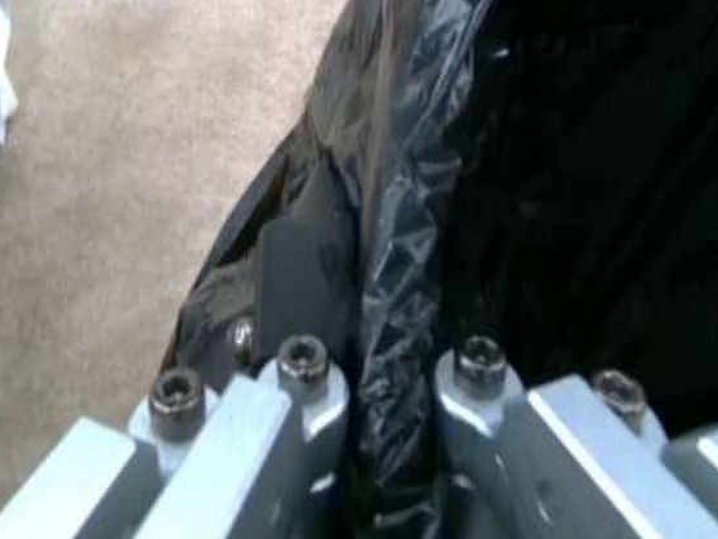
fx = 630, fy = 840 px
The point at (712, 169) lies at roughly 19.6 centimetres from the camera.
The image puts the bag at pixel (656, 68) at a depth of 18.7 centimetres.
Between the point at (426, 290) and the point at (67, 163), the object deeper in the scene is the point at (67, 163).
